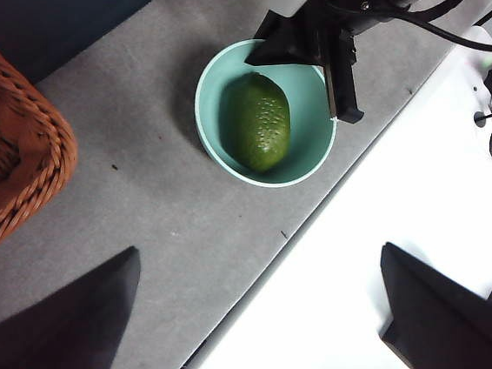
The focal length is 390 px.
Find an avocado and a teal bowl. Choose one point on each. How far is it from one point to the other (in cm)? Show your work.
Avocado: at (260, 121), depth: about 31.7 cm
Teal bowl: at (202, 111), depth: about 31.6 cm
Difference in the image plane: about 4.7 cm
Depth difference = 31.7 - 31.6 = 0.1 cm
Straight-line distance = sqrt(difference in the image plane^2 + depth difference^2) = sqrt(4.7^2 + 0.1^2) = 4.7 cm
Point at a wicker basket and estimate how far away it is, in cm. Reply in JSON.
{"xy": [21, 151], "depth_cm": 27.8}
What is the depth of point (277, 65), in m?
0.348
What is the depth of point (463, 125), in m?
0.464
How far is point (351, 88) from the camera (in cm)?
27.6
